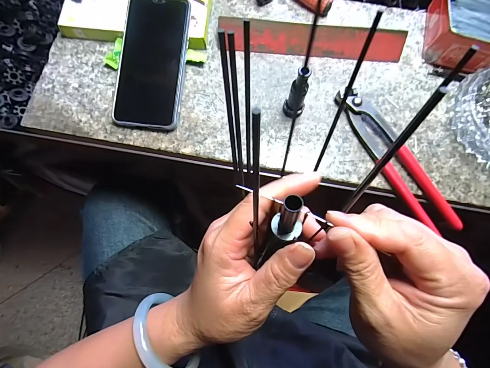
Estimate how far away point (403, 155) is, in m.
0.30
